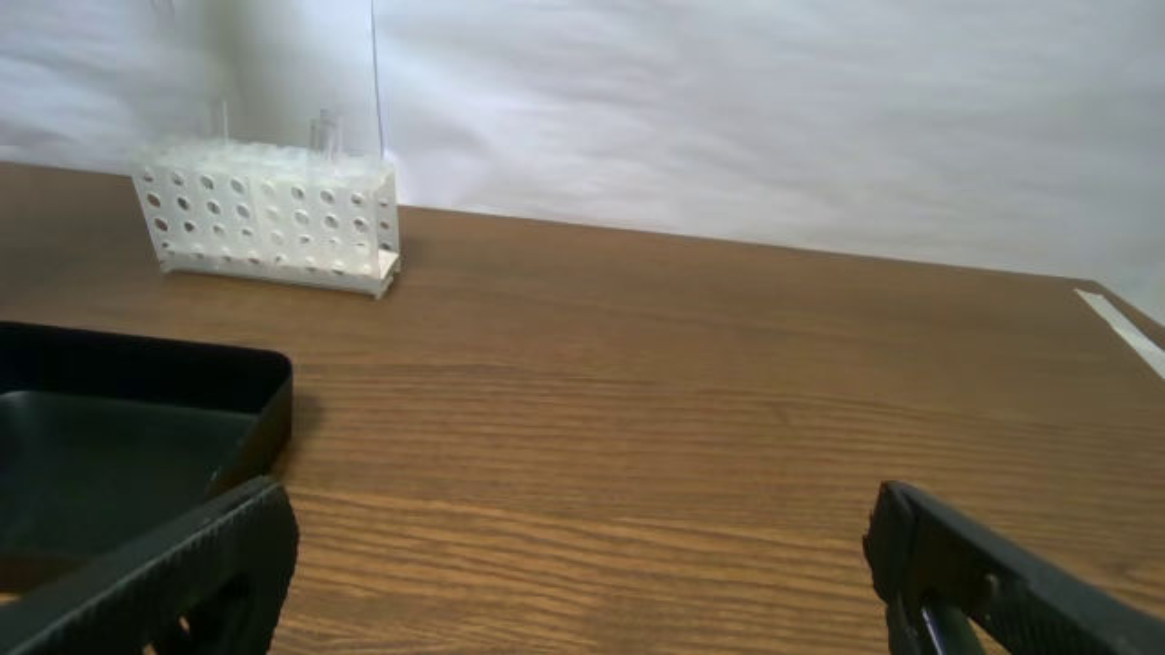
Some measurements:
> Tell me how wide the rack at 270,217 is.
102 mm
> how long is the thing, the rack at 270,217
191 mm
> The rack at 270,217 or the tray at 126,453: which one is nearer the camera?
the tray
